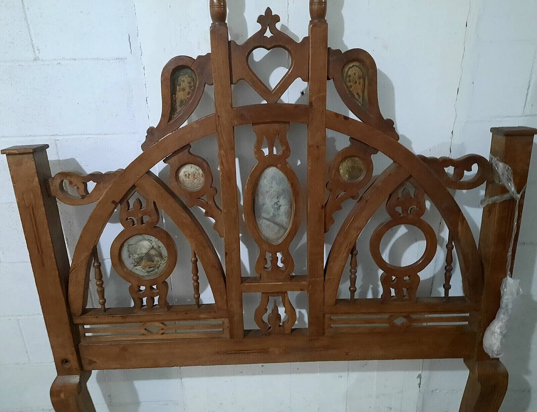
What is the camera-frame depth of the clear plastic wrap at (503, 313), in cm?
81.2
